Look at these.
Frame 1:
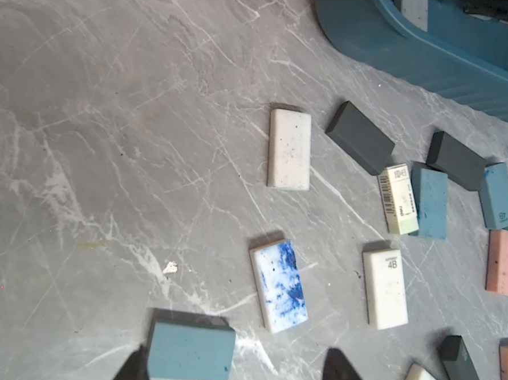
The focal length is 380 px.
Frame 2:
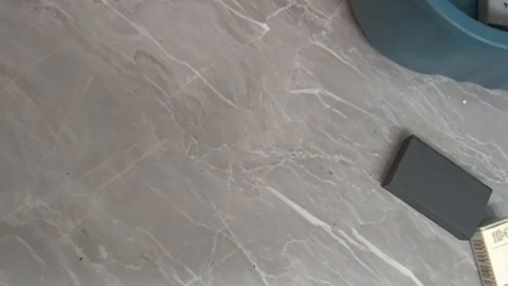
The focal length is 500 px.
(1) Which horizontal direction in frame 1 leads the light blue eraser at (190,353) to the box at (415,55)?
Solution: right
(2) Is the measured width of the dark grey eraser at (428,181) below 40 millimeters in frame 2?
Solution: yes
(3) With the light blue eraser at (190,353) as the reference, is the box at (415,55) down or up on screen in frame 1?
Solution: up
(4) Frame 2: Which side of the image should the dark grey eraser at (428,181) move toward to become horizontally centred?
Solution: left
